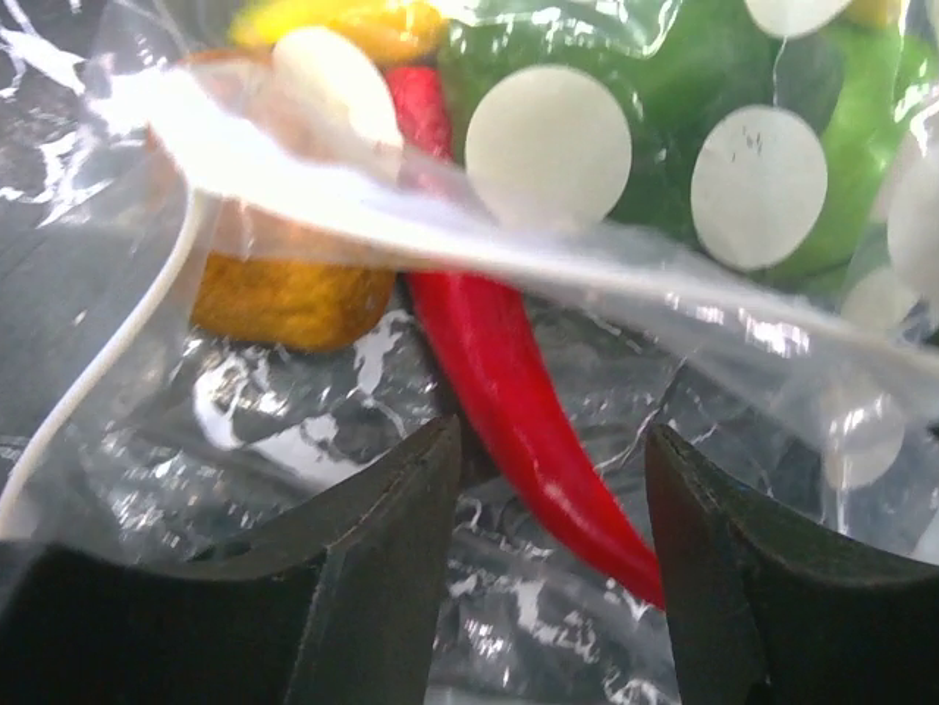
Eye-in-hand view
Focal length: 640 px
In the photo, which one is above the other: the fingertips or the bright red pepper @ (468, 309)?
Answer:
In the photo, the bright red pepper @ (468, 309) is above the fingertips.
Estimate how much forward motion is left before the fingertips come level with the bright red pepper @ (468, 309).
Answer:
It's 2.9 cm.
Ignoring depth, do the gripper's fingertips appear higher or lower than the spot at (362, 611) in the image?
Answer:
The gripper's fingertips are higher in the image.
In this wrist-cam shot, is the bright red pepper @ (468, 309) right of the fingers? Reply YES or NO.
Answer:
NO
